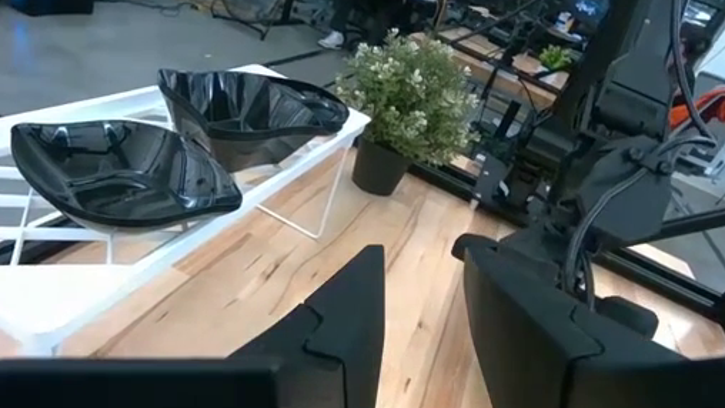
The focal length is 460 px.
nearer of the point at (411, 216) and the point at (110, 83): point at (411, 216)
the plant at (410, 97) or the point at (518, 92) farther away: point at (518, 92)
foreground pick, the point at (233, 244) vs the point at (397, 99): point at (233, 244)
the point at (357, 67) range from camera (inches): 23.8
the point at (30, 43) z distance from camera (inches): 102.0
